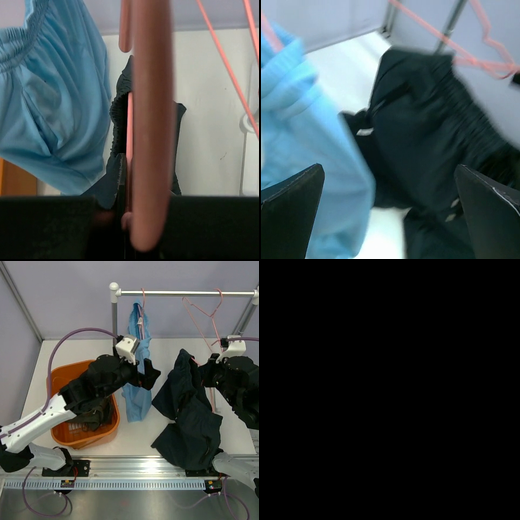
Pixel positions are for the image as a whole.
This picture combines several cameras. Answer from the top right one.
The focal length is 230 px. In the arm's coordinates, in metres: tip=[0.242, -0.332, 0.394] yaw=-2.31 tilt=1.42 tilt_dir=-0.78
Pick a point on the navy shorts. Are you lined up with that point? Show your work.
Navy shorts: at (439, 128)
Spot straight below the gripper: (358, 226)
Error right in the picture: about 0.084 m
Error up in the picture: about 0.108 m
Picture right, in the arm's axes = (cos(yaw), sin(yaw)) = (cos(-2.31), sin(-2.31)) = (-0.674, -0.739)
Picture up, in the arm's axes = (-sin(yaw), cos(yaw)) = (0.739, -0.674)
Move = error right * picture right + error up * picture up = 0.084 * (-0.674, -0.739) + 0.108 * (0.739, -0.674) = (0.023, -0.135) m
Target = tip + move = (0.242, -0.332) + (0.023, -0.135) = (0.265, -0.467) m
Length of the move = sqrt(0.023^2 + (-0.135)^2) = 0.137 m
Lined up (within 0.02 m)? 0.137 >= 0.02, so no
